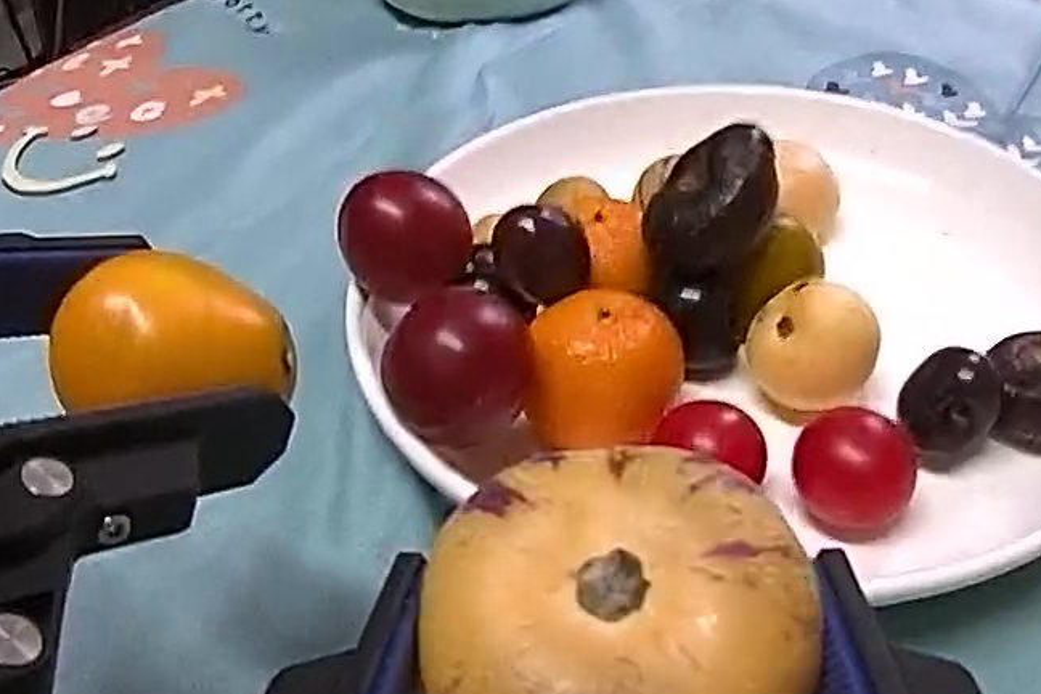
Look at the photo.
Does the tomato @ (849, 465) fit in 7.4 cm of space side to side?
yep
depth from camera for the white plate @ (956, 240)
Reply in plain English.
Measured from the camera, the white plate @ (956, 240) is 35.4 cm away.
distance from camera to the tomato @ (849, 465)? Reply in plain English.
The tomato @ (849, 465) appears at a camera distance of 24.2 cm.
Distance from the tomato @ (849, 465) to the white plate @ (956, 240)? Reply in plain English.
The actual distance between the white plate @ (956, 240) and the tomato @ (849, 465) is close to 14.7 cm.
